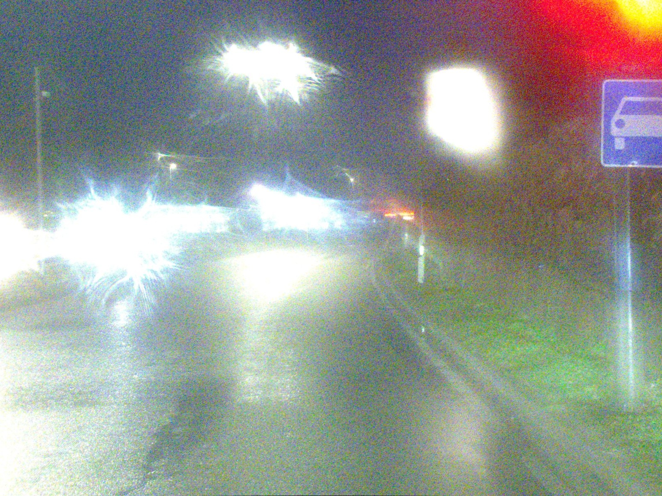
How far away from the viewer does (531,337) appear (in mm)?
15644

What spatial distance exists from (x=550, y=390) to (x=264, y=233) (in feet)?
195

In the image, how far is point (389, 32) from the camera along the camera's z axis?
2439 centimetres

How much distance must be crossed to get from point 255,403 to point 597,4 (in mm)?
4287

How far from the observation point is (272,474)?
8.45 meters

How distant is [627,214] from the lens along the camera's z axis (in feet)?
38.8

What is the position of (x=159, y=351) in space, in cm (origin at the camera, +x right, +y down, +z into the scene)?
(-197, 118, 1626)

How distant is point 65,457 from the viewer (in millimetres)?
8988

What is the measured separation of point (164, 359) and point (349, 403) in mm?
4119

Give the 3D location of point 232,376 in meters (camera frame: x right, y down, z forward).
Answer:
(-0.95, 1.23, 13.66)

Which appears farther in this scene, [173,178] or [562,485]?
[173,178]

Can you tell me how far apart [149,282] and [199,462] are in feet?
78.9

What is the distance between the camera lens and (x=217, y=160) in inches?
2770

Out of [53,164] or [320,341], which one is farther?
[53,164]

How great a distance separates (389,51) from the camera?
24.4 m

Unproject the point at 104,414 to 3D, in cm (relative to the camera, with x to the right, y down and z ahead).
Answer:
(-174, 128, 1093)

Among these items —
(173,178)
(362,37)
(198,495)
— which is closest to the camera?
(198,495)

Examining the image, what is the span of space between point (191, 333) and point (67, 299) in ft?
26.2

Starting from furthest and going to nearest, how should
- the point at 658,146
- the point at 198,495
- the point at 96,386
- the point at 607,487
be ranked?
the point at 96,386 > the point at 658,146 > the point at 607,487 > the point at 198,495

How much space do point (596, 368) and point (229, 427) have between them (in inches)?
143

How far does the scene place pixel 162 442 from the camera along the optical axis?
9.65m

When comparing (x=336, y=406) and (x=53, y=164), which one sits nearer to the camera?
(x=336, y=406)

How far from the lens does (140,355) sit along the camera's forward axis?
52.6 ft
